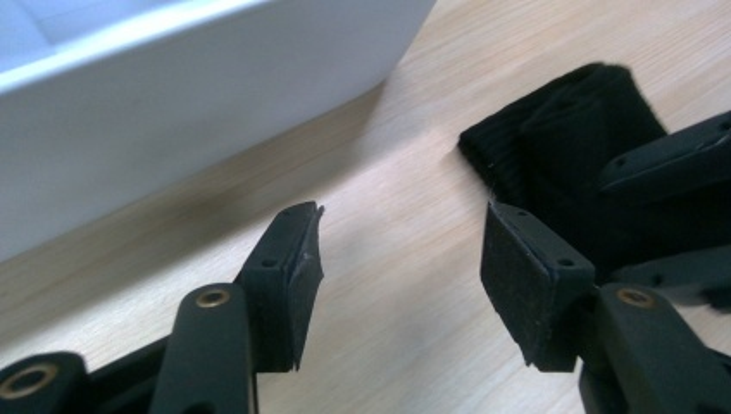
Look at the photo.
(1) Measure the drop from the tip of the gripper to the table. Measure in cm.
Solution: 2.9 cm
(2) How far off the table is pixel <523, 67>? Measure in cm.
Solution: 0.0 cm
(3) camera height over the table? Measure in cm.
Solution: 13.6 cm
